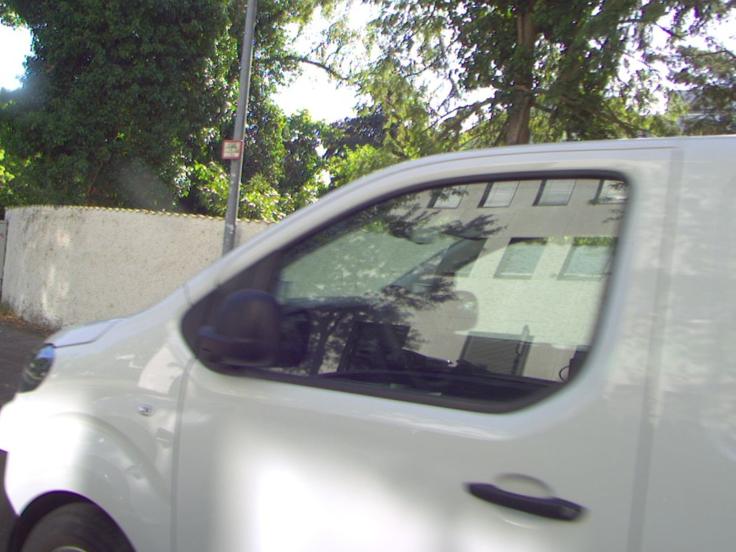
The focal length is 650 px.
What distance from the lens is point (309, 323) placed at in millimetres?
1766

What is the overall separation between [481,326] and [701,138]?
2.03ft

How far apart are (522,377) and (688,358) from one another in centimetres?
194

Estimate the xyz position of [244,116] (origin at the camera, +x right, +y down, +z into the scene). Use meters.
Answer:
(-1.35, -1.67, 6.94)

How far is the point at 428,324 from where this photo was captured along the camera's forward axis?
1648mm

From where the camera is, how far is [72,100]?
36.5 feet

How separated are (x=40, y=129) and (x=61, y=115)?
2.09ft

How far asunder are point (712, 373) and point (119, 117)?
38.0 ft

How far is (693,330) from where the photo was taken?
1.18 meters

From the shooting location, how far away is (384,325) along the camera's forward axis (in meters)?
2.12

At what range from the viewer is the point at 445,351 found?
5.86 feet

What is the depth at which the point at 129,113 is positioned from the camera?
41.5 ft

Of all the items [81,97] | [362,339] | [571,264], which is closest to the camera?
[571,264]

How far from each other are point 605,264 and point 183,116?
11.9m

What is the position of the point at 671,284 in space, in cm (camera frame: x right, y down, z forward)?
(53, 1, 121)

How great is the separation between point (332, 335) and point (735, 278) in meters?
0.98

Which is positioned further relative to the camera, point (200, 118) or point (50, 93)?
point (200, 118)

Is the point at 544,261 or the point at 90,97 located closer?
the point at 544,261

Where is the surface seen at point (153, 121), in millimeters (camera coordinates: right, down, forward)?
(-3994, -2764, 11673)

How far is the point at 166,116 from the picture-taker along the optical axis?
11.5 m

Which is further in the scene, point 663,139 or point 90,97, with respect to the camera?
point 90,97

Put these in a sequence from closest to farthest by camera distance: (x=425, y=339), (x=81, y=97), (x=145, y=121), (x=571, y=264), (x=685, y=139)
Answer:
1. (x=685, y=139)
2. (x=571, y=264)
3. (x=425, y=339)
4. (x=81, y=97)
5. (x=145, y=121)

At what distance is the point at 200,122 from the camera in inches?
470
